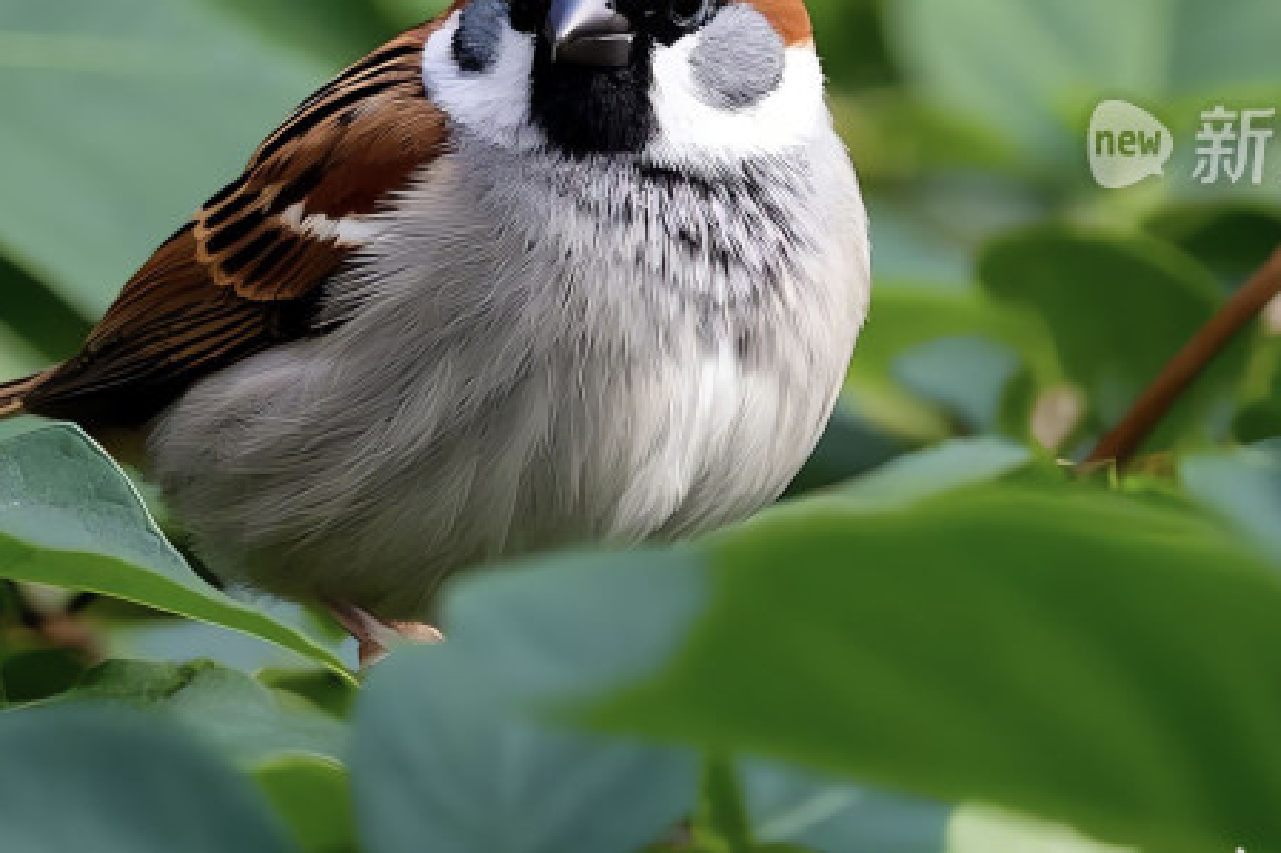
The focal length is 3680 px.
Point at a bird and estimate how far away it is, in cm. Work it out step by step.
Position in the image: (506, 275)
Opposite edges: (172, 523), (814, 35)
Size in the image = √((814 - 172)² + (523 - 35)²) = 806 px
Real size ≈ 8.5 cm
Distance = focal length · real size / size in the image = 3680 · 8.5 / 806 = 38.8 cm
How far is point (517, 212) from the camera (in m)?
0.384
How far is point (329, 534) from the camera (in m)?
0.388
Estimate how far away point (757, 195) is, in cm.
39.3
